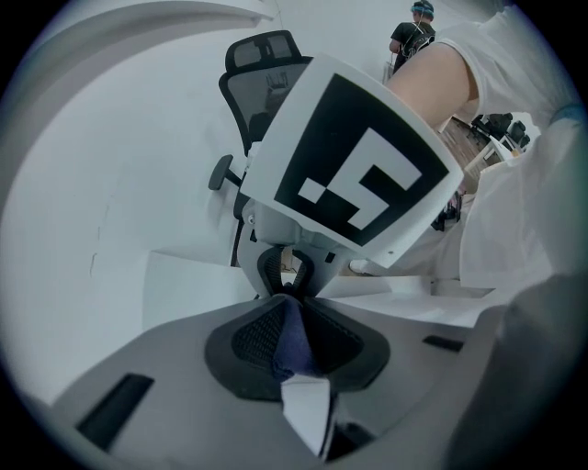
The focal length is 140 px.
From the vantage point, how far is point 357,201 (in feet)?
0.21

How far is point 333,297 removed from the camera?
0.29 metres

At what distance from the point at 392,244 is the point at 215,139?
1.01m

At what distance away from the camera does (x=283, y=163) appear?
62 mm

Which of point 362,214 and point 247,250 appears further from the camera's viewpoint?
point 247,250

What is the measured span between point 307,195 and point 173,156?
753mm

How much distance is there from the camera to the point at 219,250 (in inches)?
34.93

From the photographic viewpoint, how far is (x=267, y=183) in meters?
0.07

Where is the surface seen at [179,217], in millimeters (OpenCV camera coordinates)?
(-554, -76, 556)

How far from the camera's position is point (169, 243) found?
0.51 metres

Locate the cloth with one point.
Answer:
(291, 346)

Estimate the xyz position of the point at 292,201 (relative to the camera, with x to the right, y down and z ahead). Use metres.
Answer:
(-0.001, -0.017, 0.074)

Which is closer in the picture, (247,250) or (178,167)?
(247,250)

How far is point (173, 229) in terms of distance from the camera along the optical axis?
0.53m

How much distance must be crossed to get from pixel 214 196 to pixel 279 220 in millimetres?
888

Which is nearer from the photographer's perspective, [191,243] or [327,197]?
[327,197]

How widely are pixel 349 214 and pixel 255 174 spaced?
54 mm

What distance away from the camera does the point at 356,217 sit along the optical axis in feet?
0.23
